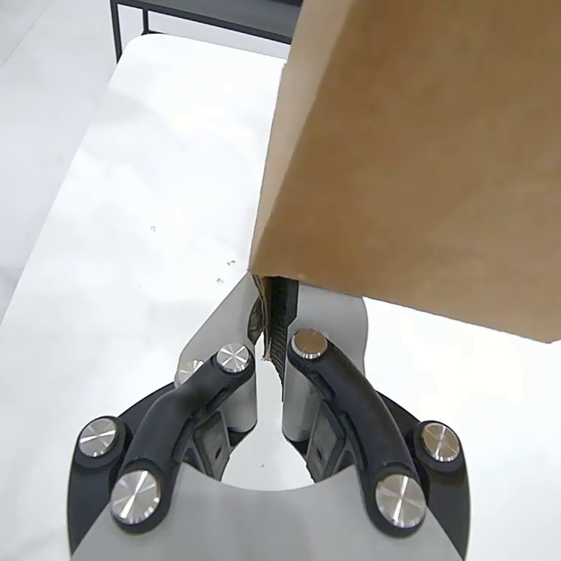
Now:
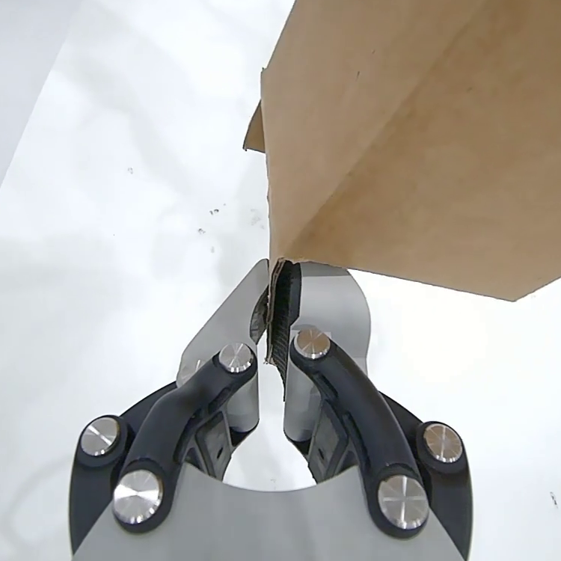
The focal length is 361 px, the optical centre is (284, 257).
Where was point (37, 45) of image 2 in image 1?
[47, 126]
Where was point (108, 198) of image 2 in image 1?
[131, 255]
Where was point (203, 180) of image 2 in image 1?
[217, 236]
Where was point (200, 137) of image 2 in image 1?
[212, 198]
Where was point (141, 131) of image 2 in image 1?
[160, 195]
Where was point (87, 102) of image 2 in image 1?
[111, 171]
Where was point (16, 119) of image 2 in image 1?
[25, 193]
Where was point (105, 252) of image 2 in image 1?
[129, 304]
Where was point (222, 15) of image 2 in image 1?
[227, 96]
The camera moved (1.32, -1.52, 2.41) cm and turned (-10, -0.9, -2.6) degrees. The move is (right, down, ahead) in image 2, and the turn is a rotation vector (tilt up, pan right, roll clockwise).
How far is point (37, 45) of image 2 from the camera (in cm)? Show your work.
In image 1: (47, 126)
Lens distortion: too large to triangulate
Depth ≈ 101.1 cm
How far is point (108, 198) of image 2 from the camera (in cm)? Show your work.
In image 1: (131, 255)
Lens distortion: small
Corrected for the turn = (131, 255) rotated by (10, 0.9, 2.6) degrees = (137, 185)
Disparity in x = 137 − 108 = 29 px
Pixels from centre = 137 − 284 = -147 px
Depth = (focal length × move right − pixels from centre × move ahead) / disparity = (361 × 1.32 − (-147) × 2.41) / 29 = (476.52 − (-354.27)) / 29 = 830.79 / 29 = 28.6 cm
